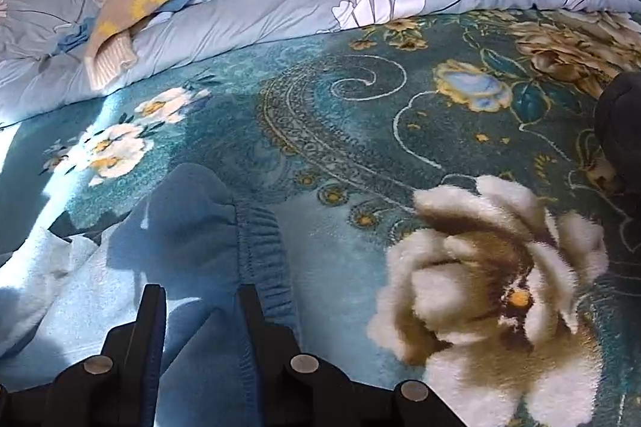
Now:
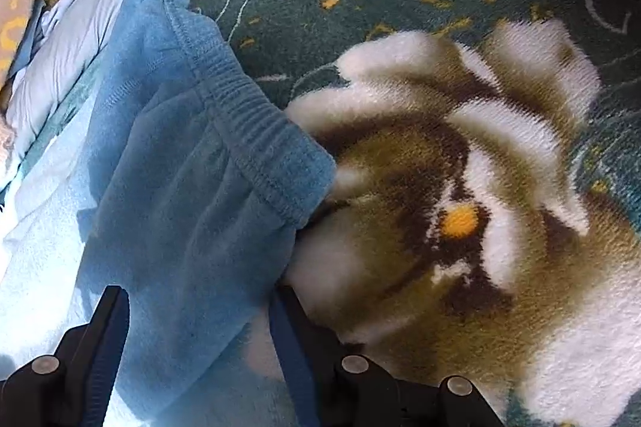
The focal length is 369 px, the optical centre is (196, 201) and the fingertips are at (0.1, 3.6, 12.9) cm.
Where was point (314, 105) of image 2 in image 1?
[455, 196]
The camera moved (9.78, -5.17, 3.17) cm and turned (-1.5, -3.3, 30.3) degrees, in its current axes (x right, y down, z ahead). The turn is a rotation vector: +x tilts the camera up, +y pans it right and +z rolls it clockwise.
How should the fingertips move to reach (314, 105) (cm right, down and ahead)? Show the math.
Same point in image 1: (455, 196)
Lens distortion: too large to triangulate
Estimated depth ≈ 14.7 cm
Right of the camera ≈ 5.0 cm
Down from the camera ≈ -4.1 cm
From the fingertips = (right, down, depth) - fingertips = (5.0, -4.1, 14.7) - (0.1, 3.6, 12.9) = (4.9, -7.7, 1.8) cm
Is that point where the fingertips would close? no
